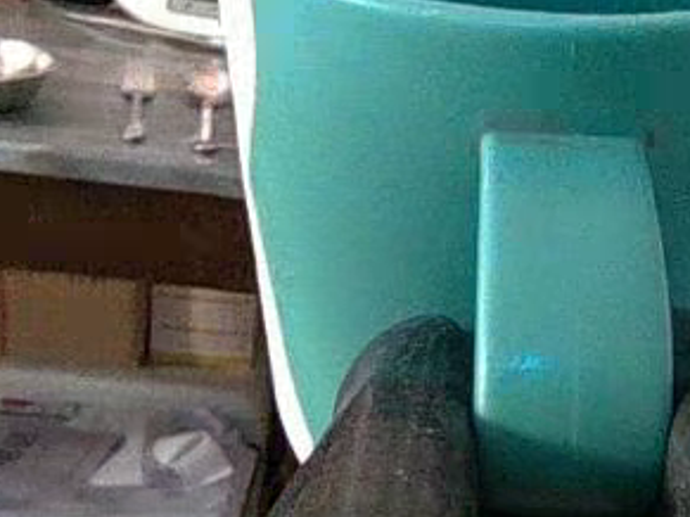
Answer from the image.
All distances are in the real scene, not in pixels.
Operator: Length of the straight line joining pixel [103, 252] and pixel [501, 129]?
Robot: 61.9 centimetres
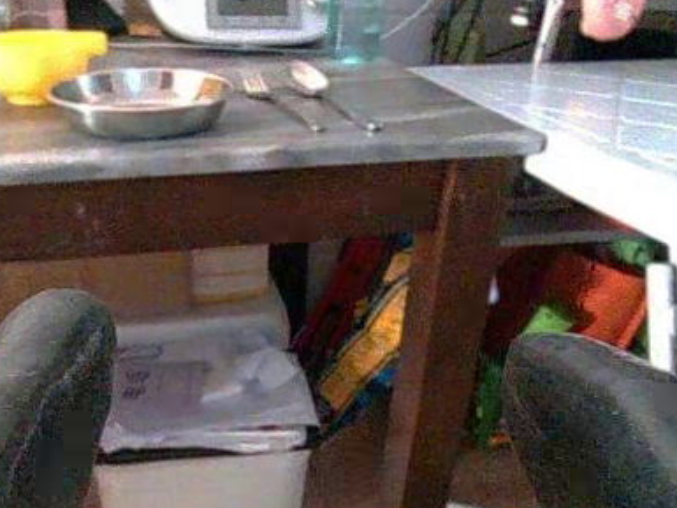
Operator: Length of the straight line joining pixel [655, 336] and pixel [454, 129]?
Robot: 38.5 centimetres
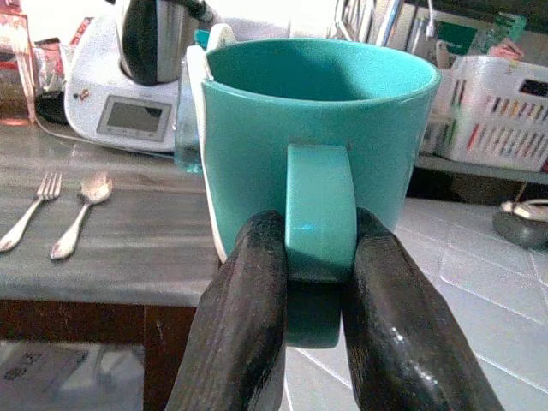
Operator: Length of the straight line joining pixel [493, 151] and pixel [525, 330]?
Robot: 44.3 centimetres
